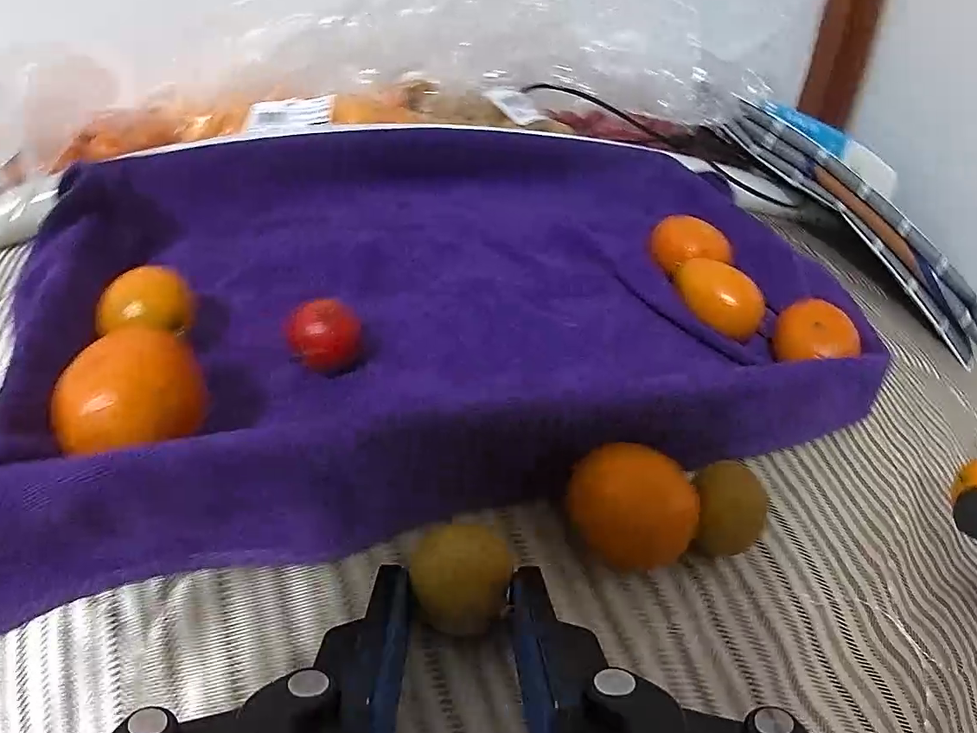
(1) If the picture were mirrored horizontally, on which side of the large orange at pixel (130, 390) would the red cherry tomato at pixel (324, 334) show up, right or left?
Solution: left
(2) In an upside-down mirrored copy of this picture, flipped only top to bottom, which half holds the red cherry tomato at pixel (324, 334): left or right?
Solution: left
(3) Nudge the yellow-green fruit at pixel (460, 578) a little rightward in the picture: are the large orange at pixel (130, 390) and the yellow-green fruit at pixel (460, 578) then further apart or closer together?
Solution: further apart
